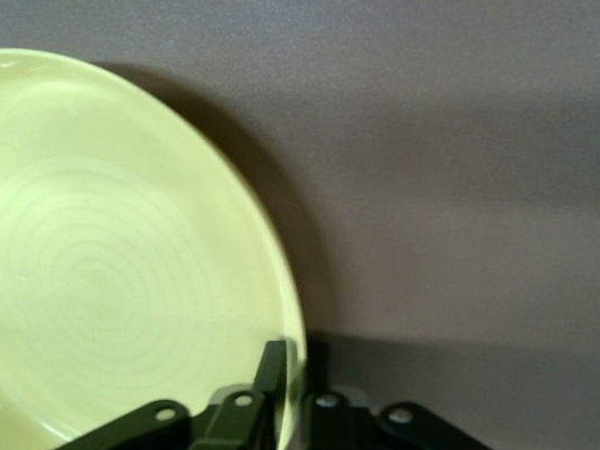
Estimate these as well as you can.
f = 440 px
Looking at this photo, what's the depth of the spot at (121, 45)? Reply in plain English.
=> Approximately 143 mm.
what is distance between the spot at (448, 15) and the spot at (95, 89)
Reply in plain English.
=> Just about 109 mm.
Which is closer to where the photo was taken from, the spot at (95, 89) or the spot at (9, 402)? Reply in plain English.
=> The spot at (95, 89) is in front.
At what distance from the camera does the spot at (448, 15) appear? Reply in plain English.
=> The spot at (448, 15) sits about 112 mm away.
